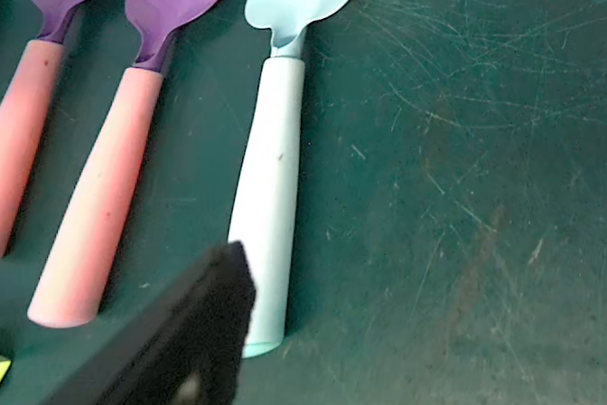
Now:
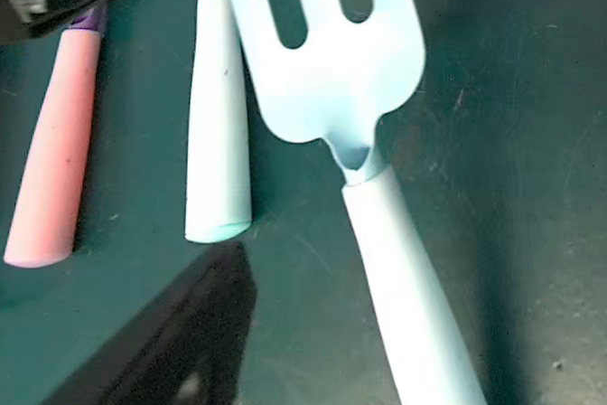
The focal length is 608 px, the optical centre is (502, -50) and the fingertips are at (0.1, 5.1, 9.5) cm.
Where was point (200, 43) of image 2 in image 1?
[260, 114]
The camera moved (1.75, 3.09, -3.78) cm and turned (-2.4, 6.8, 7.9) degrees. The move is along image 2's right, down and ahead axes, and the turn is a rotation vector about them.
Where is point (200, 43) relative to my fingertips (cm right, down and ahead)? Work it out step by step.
Same point in image 1: (260, 114)
Lens distortion: small
With the camera's turn undone = (260, 114) rotated by (2.4, -6.8, -7.9) degrees = (200, 133)
Disparity in y = 133 - 43 = 90 px
Pixels from centre = 133 - (-50) = 183 px
Depth = (focal length * move down - pixels from centre * move ahead) / disparity = (608 * 3.09 - 183 * (-3.78)) / 90 = (1878.72 - (-691.74)) / 90 = 2570.46 / 90 = 28.6 cm
Right of the camera ~ -14.2 cm
Down from the camera ~ 4.1 cm
Offset = (right, down, depth) - fingertips = (-14.2, 4.1, 28.6) - (0.1, 5.1, 9.5) = (-14.3, -1.0, 19.1) cm
Is that point where the fingertips would close? no
